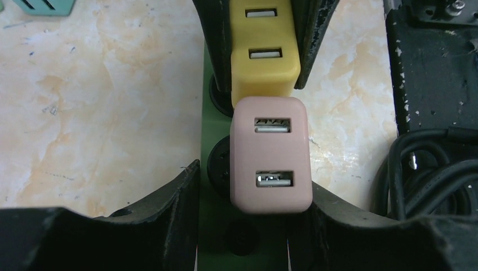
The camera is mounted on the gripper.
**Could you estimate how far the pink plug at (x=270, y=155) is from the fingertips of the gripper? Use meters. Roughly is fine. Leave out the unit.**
0.07

